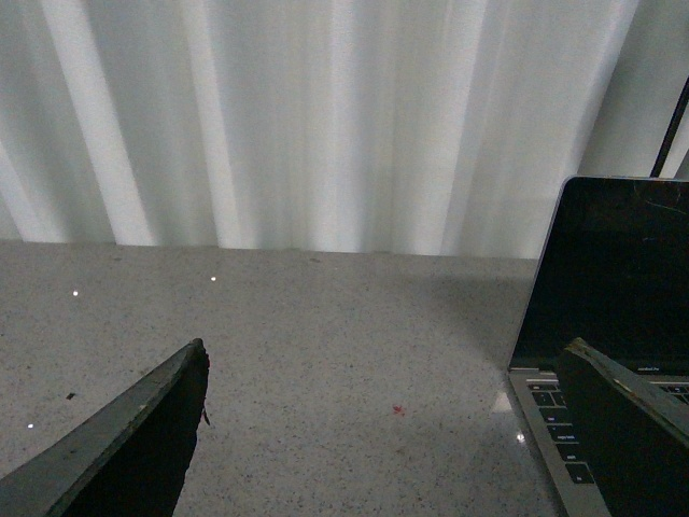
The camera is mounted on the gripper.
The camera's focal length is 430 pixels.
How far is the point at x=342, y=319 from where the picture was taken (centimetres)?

Approximately 51.3 cm.

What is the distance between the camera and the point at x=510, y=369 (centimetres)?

Approximately 44.7 cm.

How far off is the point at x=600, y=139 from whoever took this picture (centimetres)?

Approximately 57.8 cm.

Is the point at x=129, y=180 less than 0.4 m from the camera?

No.

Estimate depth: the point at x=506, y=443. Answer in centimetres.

Approximately 37.3 cm.

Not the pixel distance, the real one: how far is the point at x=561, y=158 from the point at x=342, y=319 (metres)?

Approximately 0.362 m.

